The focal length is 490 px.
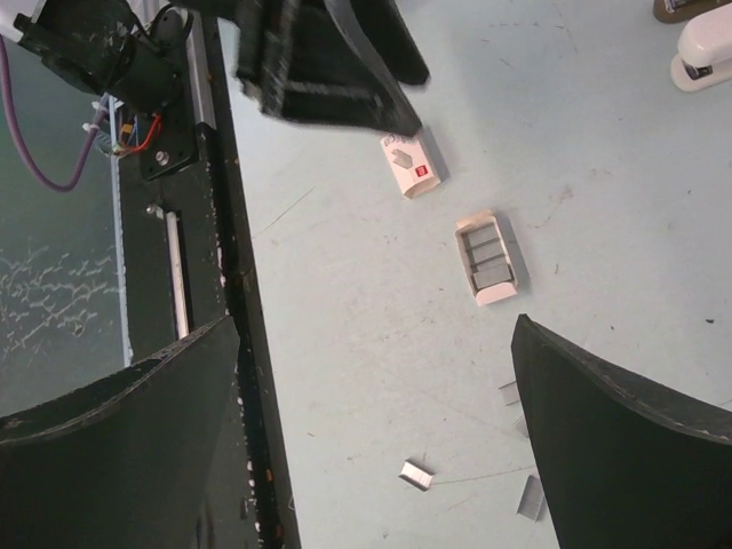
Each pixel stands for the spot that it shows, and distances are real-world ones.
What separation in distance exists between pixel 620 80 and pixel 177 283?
1.365ft

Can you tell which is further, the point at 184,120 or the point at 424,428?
the point at 184,120

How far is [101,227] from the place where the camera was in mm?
542

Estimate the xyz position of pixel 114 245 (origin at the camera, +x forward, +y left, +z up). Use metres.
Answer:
(0.526, 0.265, 0.031)

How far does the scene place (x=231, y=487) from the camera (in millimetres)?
411

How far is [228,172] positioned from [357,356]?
241 millimetres

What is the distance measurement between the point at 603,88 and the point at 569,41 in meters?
0.05

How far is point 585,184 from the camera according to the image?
34.8 cm

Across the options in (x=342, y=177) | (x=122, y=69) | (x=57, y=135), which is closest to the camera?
(x=342, y=177)

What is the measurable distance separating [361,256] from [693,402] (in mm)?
333

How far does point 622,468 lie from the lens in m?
0.08

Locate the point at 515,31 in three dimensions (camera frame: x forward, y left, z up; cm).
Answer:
(39.4, -12.1, 19.7)

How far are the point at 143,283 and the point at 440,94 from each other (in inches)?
13.29

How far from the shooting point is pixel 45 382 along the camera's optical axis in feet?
1.72

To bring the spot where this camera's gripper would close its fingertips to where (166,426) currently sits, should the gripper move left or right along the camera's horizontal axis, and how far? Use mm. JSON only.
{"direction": "left", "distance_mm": 43}

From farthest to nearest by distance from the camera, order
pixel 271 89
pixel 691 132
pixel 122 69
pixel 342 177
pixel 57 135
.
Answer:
pixel 57 135, pixel 122 69, pixel 342 177, pixel 691 132, pixel 271 89

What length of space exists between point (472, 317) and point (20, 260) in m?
0.54

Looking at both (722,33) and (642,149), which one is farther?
(642,149)

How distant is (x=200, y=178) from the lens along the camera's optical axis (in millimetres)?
495

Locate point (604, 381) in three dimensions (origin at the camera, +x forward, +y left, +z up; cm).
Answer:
(9.4, -4.6, -2.1)

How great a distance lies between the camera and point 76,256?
1.796ft

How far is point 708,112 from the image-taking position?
1.064 ft

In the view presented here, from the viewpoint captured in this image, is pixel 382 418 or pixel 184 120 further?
pixel 184 120

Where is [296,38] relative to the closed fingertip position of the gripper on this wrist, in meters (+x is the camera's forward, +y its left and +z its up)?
(0.087, 0.035, 0.130)

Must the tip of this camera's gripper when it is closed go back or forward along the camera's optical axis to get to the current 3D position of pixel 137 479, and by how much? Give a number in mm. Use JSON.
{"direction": "back", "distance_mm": 61}

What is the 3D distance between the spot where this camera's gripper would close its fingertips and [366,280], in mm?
253

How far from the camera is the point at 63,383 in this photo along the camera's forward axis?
1.688ft
